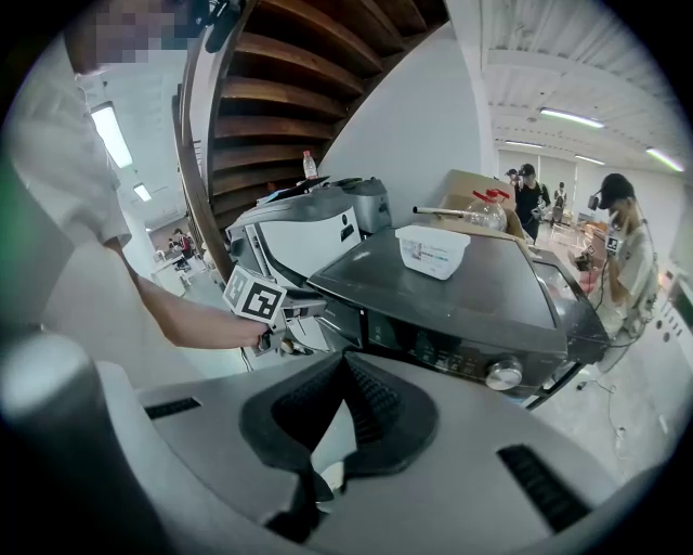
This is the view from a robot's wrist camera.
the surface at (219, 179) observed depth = 1094 millimeters
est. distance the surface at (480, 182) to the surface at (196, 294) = 4452 millimeters
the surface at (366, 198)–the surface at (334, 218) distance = 575 millimeters
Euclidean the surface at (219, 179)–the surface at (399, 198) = 1670 millimeters
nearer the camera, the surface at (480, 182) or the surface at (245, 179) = the surface at (480, 182)
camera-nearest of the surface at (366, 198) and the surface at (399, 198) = the surface at (366, 198)
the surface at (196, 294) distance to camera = 2509 millimeters
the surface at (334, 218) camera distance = 705 millimeters
